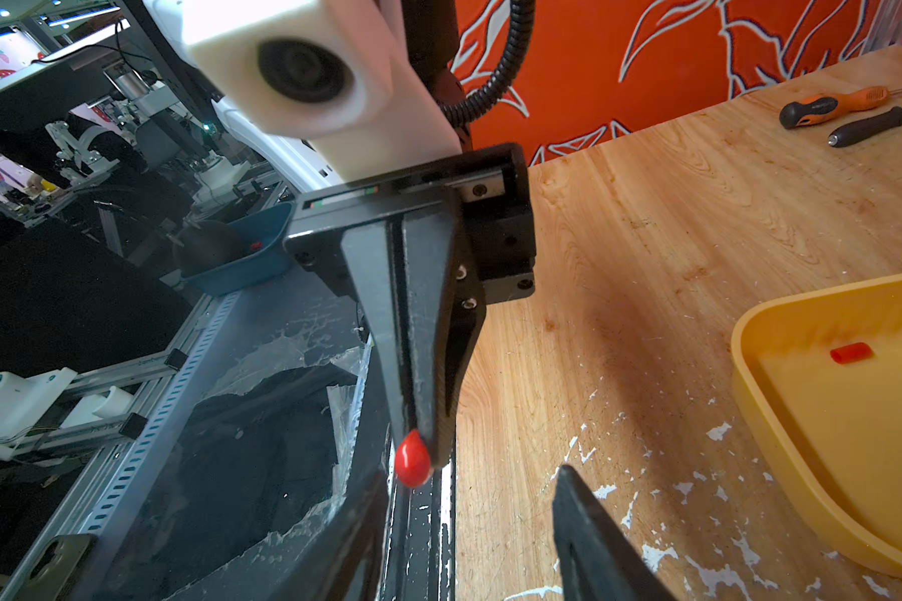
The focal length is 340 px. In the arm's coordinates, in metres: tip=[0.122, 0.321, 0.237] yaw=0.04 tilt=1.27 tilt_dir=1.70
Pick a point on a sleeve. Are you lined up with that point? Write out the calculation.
Sleeve: at (412, 465)
Where the gripper would land, going straight down: (559, 592)
Offset right in the image ≈ -0.016 m
Offset up in the image ≈ 0.003 m
Image right, in the arm's axes = (cos(yaw), sin(yaw)) = (cos(0.04), sin(0.04)) = (0.999, 0.040)
Image up, in the arm's axes = (-sin(yaw), cos(yaw)) = (-0.040, 0.999)
Move = offset right × image right + offset up × image up = -0.016 × (0.999, 0.040) + 0.003 × (-0.040, 0.999) = (-0.016, 0.002) m
Target = tip + move = (0.122, 0.321) + (-0.016, 0.002) = (0.106, 0.323) m
Distance to move = √((-0.016)² + 0.002²) = 0.016 m
Lined up (within 0.02 m)? 0.016 < 0.02, so yes
